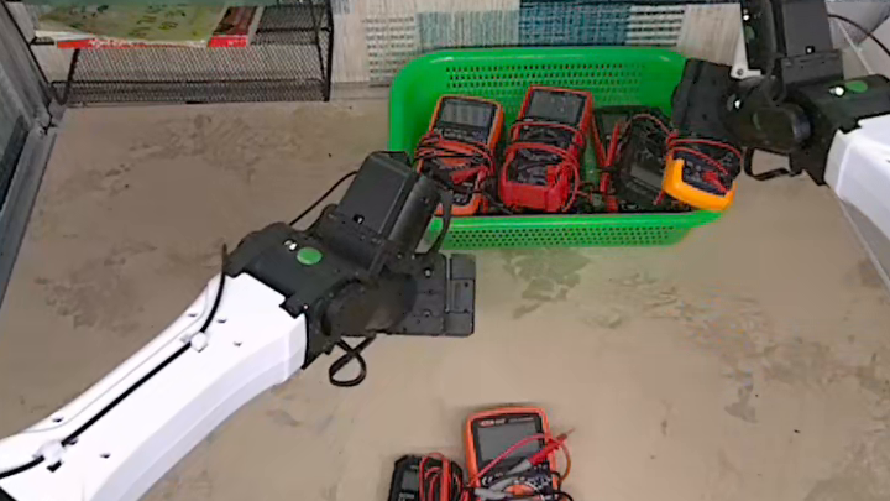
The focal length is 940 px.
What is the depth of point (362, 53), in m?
1.225
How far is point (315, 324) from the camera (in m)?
0.570
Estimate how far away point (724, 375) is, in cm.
97.6
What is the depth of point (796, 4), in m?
0.710
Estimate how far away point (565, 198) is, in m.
1.031
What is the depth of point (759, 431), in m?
0.937
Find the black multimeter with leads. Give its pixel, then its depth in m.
(427, 494), 0.855 m
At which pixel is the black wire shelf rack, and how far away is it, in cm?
(242, 14), 106.1 cm
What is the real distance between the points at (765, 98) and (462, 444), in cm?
41.8
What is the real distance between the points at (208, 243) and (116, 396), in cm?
60.9
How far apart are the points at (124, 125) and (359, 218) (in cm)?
69.1
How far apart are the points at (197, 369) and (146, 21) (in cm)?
61.2
